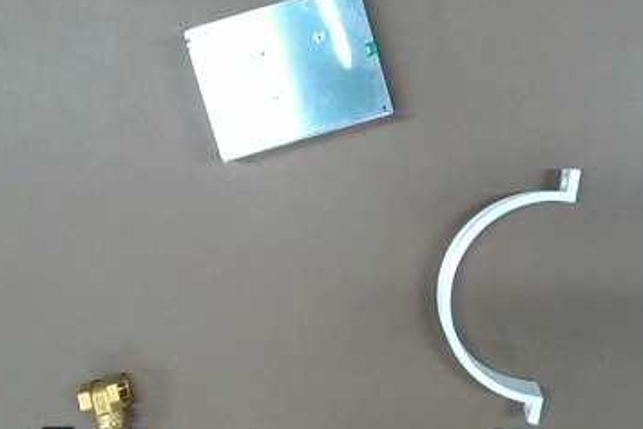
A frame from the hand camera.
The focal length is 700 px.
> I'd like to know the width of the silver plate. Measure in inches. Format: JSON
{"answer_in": 5.1}
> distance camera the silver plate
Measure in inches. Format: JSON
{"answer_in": 19.9}
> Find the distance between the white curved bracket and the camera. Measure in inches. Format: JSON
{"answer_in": 21.3}
